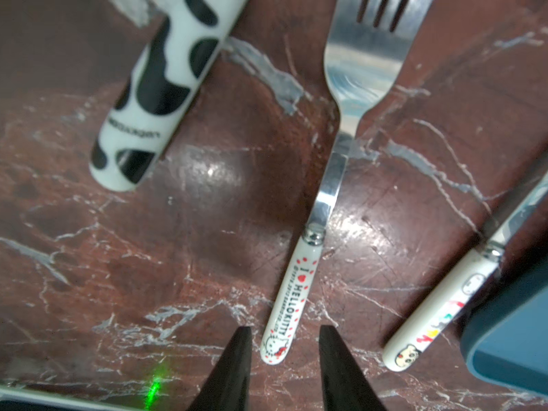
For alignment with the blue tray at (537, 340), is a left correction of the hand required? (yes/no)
no
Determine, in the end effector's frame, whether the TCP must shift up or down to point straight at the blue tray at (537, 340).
For pointing at the blue tray at (537, 340), the required vertical shift in the gripper's frame is down.
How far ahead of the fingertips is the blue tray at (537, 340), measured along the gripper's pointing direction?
To be level with the blue tray at (537, 340), the gripper must still advance 1.9 cm.
